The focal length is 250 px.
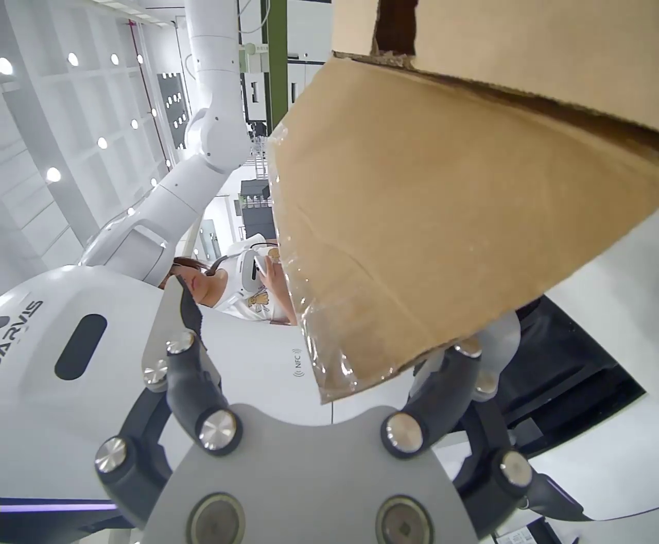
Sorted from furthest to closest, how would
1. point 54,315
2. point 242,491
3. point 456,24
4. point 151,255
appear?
1. point 151,255
2. point 54,315
3. point 456,24
4. point 242,491

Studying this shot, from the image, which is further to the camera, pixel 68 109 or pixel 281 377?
pixel 68 109

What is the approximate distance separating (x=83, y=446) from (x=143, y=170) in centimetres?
716.7

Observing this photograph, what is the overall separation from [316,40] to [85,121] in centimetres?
509.3

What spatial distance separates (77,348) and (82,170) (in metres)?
5.668

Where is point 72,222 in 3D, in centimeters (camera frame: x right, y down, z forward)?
(-435.1, -69.0, 405.2)

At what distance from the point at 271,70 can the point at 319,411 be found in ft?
2.671

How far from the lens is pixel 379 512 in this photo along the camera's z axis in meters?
0.044

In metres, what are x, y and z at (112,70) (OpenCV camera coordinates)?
(-4.252, -3.931, 4.581)

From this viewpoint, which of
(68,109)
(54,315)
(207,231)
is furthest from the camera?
(207,231)

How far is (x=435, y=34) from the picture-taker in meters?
0.104

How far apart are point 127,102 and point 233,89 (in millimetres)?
6998

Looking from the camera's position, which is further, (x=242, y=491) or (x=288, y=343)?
(x=288, y=343)

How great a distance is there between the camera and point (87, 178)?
4095mm

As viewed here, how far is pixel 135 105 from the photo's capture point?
533.1 centimetres

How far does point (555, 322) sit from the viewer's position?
221 millimetres

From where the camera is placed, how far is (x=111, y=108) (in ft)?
15.259

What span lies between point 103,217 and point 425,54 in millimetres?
6054

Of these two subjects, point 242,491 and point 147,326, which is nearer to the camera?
point 242,491

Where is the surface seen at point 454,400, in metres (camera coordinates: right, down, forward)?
(0.035, 0.036, 0.061)

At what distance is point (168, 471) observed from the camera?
0.063m

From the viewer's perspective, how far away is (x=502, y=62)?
3.15 inches

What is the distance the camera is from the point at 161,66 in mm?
5373
